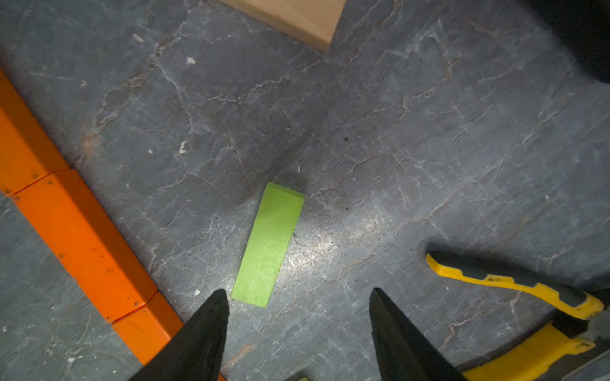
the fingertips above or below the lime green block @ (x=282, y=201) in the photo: Below.
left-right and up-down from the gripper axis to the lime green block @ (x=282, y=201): 1.1 cm left / 2.1 cm up.
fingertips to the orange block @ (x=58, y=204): 15.1 cm.
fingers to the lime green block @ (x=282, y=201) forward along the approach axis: 4.9 cm.
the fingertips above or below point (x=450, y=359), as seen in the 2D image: Above.
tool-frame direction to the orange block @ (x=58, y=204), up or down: Up.
